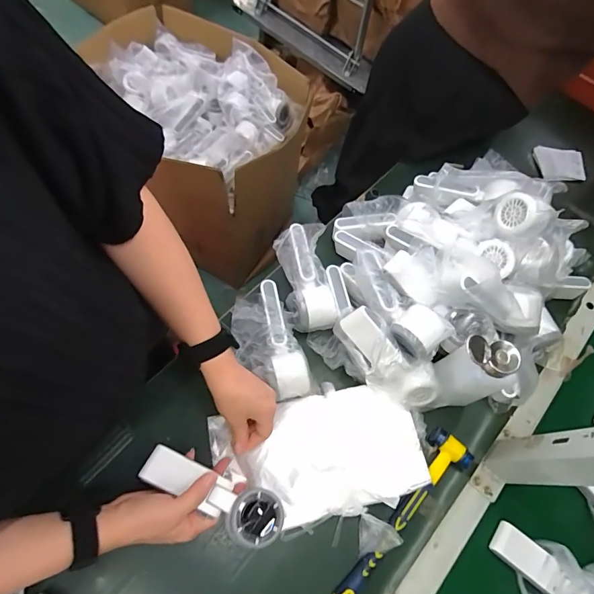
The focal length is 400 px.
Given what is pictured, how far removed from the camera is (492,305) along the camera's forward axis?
0.511 meters

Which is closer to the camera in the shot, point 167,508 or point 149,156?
point 149,156

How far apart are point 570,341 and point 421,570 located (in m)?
0.428

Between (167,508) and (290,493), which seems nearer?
(167,508)

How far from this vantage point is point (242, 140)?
1029 mm

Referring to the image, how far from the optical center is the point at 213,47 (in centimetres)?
115.0

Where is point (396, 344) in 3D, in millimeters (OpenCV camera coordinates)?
(128, 61, 510)

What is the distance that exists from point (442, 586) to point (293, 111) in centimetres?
107.5

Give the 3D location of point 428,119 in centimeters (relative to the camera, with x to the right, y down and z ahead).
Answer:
(24.2, -32.6, 72.9)

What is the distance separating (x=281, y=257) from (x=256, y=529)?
0.370 m

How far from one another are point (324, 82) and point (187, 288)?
159.2 centimetres

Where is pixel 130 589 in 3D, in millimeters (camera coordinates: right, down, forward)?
(-197, 346, 478)

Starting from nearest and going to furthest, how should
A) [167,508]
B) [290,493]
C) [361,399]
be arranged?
[167,508], [290,493], [361,399]

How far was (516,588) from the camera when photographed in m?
0.494

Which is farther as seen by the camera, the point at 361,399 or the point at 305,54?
the point at 305,54

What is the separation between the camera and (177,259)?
425 millimetres

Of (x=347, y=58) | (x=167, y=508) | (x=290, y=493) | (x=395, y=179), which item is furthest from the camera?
(x=347, y=58)

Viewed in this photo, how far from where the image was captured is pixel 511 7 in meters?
0.569

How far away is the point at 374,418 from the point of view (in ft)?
1.752

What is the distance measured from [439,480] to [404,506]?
0.064 meters

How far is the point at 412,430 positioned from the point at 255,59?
1.016 metres

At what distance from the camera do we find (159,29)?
1160 millimetres

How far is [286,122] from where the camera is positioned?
1.116 metres
